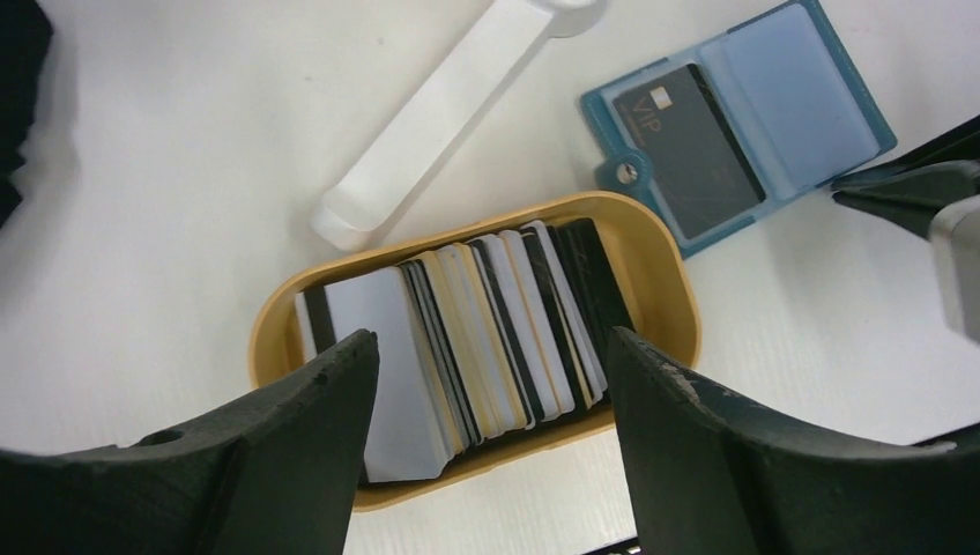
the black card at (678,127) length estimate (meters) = 0.086
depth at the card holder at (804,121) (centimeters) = 27.5
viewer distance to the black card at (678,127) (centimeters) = 26.8
